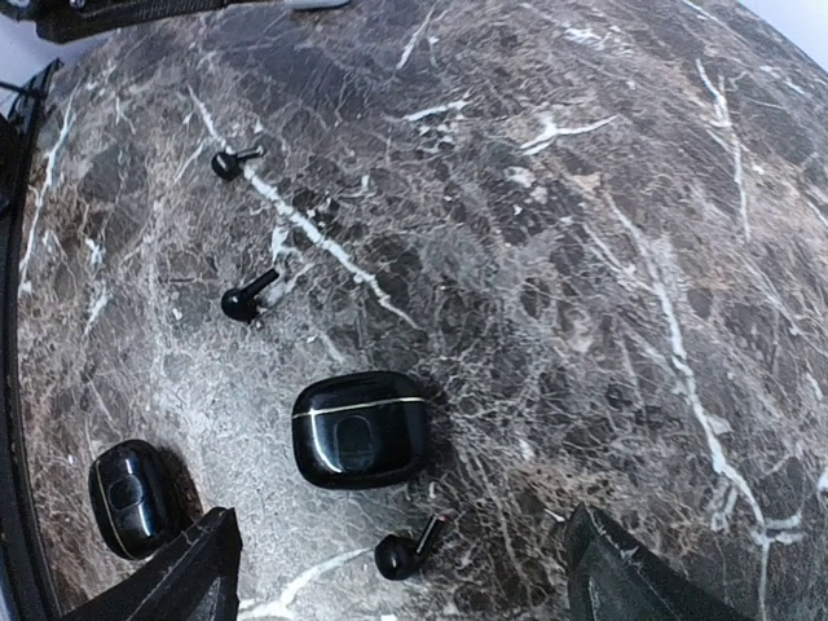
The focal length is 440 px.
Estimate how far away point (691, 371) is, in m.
0.167
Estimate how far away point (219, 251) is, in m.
0.225
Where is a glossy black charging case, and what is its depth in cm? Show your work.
Location: (360, 423)
Edges: (292, 438), (427, 423)
Size in the image = √((427 - 292)² + (438 - 423)²) = 136 px
Physical size ≈ 5.1 cm
Depth = focal length × physical size / size in the image = 440 × 5.1 / 136 = 16.5 cm
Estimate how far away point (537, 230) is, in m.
0.205
